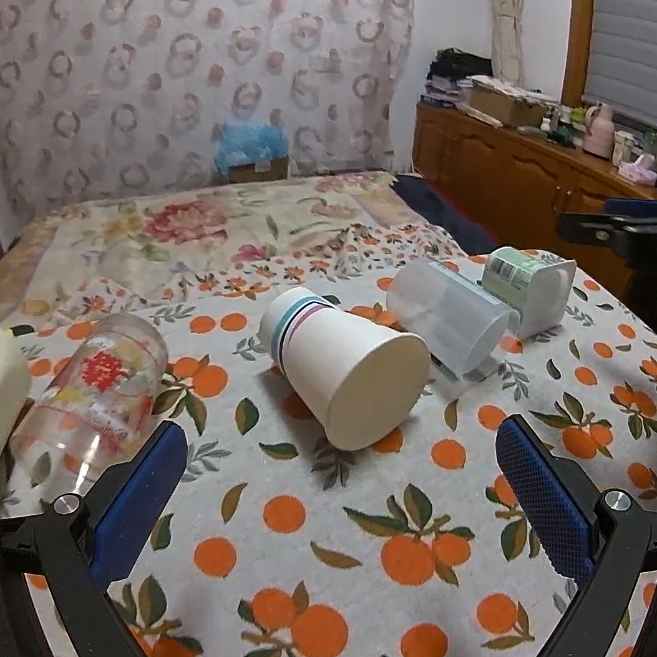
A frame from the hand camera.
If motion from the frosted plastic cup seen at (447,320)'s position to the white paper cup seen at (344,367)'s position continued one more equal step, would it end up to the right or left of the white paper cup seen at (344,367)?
Left.
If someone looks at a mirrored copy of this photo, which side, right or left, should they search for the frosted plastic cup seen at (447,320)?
Left.
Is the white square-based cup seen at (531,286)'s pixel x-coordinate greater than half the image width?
Yes.
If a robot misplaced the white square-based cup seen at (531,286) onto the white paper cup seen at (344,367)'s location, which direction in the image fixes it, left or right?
Right.
